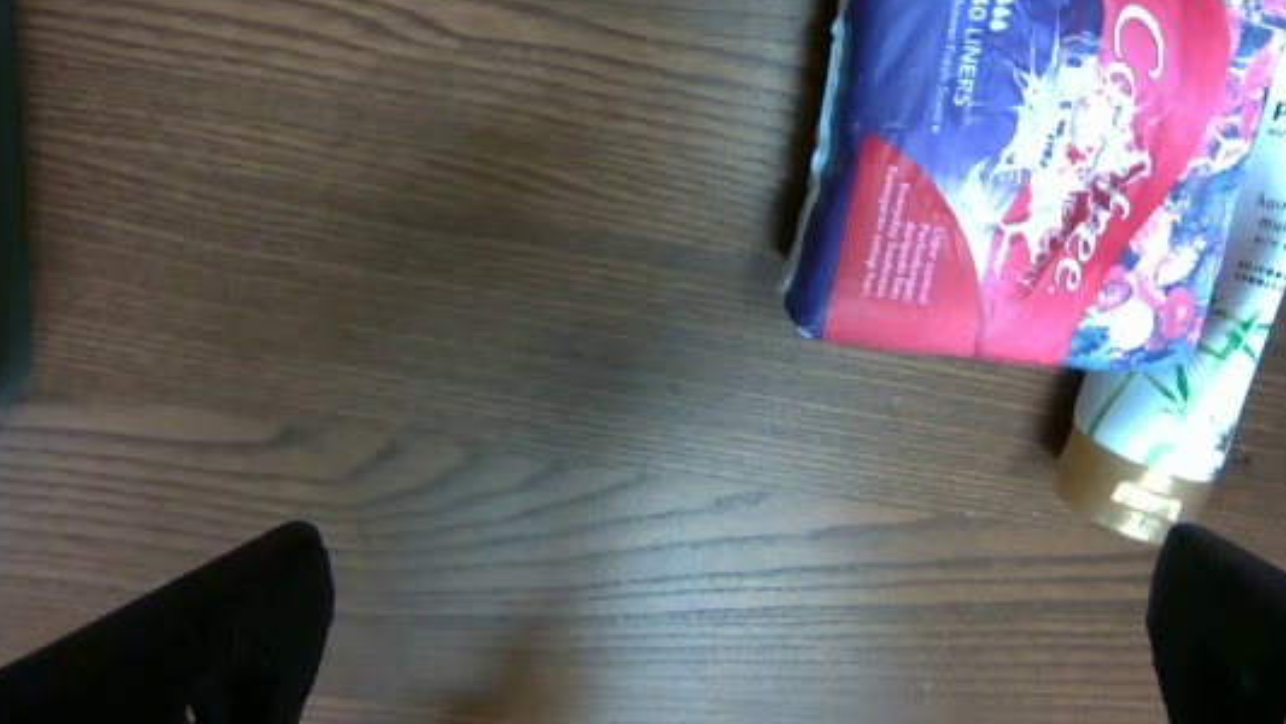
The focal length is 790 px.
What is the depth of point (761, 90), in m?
0.27
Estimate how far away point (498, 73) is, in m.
0.26
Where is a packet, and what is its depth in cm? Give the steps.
Position in the image: (1057, 32)
Opposite edges: (825, 96), (1244, 167)
Apparent span = √((1244 - 825)² + (167 - 96)²) = 425 px
Physical span ≈ 12.0 cm
Distance = focal length × physical span / apparent span = 790 × 12.0 / 425 = 22.3 cm
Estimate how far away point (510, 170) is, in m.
0.27
